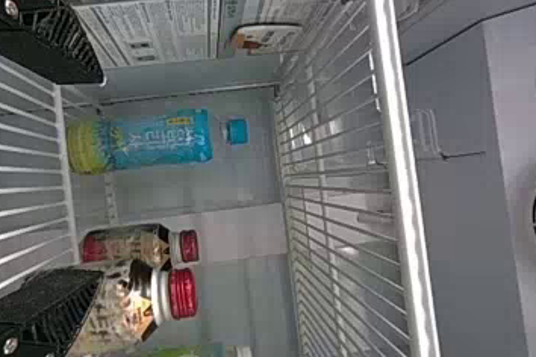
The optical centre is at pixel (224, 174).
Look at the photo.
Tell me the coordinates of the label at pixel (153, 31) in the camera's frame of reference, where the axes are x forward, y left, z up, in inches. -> 11.9, 2.6, 5.2
